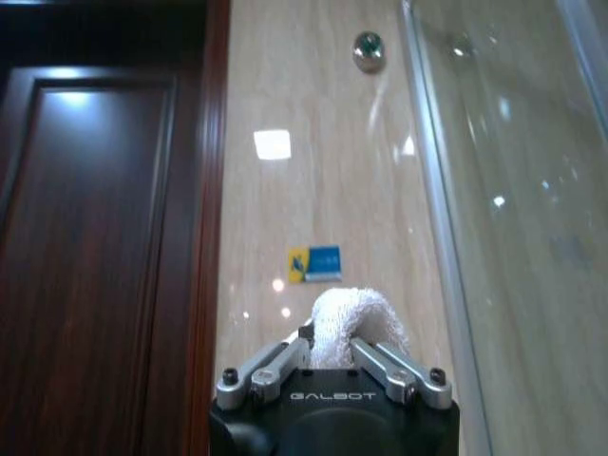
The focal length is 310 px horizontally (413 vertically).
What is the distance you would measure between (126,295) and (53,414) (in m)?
0.24

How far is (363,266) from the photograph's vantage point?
0.69 metres

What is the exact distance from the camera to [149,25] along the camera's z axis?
924 millimetres

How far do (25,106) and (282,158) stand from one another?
788 mm

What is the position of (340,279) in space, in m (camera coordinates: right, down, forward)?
(0.080, 0.074, 0.677)

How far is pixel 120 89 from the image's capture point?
917 mm

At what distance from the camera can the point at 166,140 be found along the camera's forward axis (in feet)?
2.87

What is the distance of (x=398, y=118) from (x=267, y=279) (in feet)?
1.50

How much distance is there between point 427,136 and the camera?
2.478ft

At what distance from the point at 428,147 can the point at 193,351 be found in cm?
63.8

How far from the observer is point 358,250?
699mm

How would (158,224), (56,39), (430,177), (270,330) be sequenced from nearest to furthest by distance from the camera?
(270,330) < (430,177) < (158,224) < (56,39)

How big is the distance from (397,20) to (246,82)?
18.00 inches

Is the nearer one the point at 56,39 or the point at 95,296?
the point at 95,296

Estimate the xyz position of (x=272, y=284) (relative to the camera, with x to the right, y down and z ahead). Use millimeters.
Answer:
(-70, 82, 679)

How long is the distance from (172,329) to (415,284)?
570 mm

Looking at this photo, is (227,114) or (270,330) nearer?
(270,330)

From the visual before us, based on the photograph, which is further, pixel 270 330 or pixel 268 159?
pixel 268 159

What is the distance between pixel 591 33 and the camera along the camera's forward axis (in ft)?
1.23

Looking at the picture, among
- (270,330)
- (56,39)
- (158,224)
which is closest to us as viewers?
(270,330)

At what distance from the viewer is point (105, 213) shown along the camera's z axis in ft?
2.70

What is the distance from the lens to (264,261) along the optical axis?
0.69 metres

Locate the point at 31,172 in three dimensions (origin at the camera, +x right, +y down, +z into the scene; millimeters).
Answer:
(-750, -129, 852)
